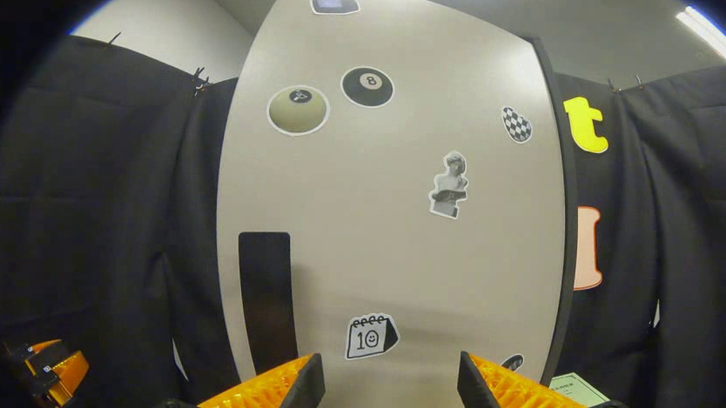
Question: The surface at (384, 293) and the surface at (547, 131): how much farther off is the second one?
Answer: 6 cm

Question: Work out whether the surface at (567, 277) or the surface at (349, 176) is the more distant one.
Answer: the surface at (567, 277)

Question: How far is the surface at (504, 270) from where the picture was taken?
Answer: 24 cm

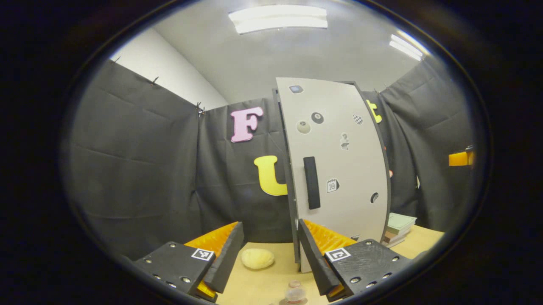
Question: Work out whether the surface at (360, 77) or the surface at (319, 90) is the more distant one.
Answer: the surface at (360, 77)

Question: How far is the surface at (214, 137) from where the picture was taken?
Answer: 113 cm

